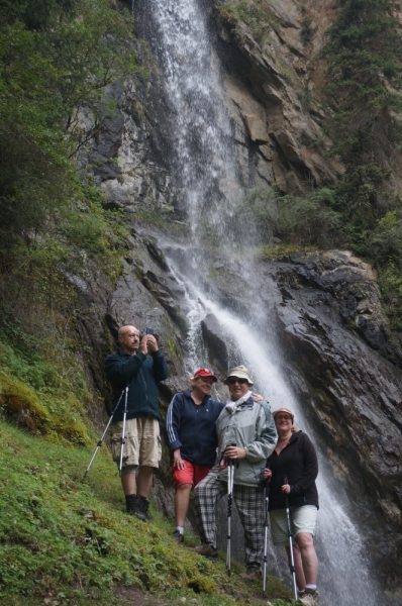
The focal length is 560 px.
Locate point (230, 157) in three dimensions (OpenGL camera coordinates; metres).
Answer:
(1.22, 5.99, -22.80)

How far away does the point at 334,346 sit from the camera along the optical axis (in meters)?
15.5

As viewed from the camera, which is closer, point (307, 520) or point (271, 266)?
point (307, 520)

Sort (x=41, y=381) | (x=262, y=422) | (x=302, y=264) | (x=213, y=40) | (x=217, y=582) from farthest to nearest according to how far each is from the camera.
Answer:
1. (x=213, y=40)
2. (x=302, y=264)
3. (x=41, y=381)
4. (x=262, y=422)
5. (x=217, y=582)

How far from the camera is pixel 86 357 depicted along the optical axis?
31.0 ft

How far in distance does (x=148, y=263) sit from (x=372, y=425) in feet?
22.9

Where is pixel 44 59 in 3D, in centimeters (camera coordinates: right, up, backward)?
(-263, 410, -934)

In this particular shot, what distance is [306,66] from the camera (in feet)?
89.6

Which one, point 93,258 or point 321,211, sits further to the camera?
point 321,211

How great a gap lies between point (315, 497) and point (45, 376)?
408 cm

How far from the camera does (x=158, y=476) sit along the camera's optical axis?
888 centimetres

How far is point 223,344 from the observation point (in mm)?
13500

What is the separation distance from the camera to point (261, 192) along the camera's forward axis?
71.6 ft

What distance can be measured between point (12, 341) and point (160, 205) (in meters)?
12.6

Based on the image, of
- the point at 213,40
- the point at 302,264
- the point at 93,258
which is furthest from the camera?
the point at 213,40

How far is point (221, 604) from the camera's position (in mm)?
4176

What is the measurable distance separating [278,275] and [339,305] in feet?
7.43

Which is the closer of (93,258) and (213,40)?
(93,258)

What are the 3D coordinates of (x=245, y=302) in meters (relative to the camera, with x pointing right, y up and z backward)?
(1.32, 0.01, -16.31)

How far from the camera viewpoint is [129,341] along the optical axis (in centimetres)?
580

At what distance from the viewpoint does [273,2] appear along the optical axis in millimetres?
28359

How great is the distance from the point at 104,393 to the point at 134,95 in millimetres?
15039

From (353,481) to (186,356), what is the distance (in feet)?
16.1
